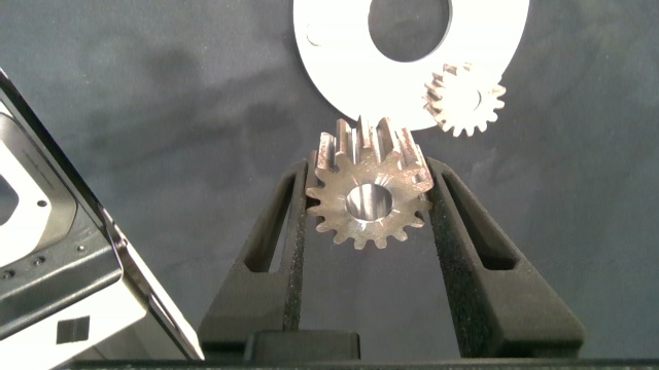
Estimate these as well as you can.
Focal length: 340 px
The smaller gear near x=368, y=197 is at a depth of 0.115 m.
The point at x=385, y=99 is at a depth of 0.217 m.
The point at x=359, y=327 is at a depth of 0.323 m.
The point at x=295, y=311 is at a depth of 0.081 m.
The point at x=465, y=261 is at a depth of 0.080 m.
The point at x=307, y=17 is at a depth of 0.197 m.
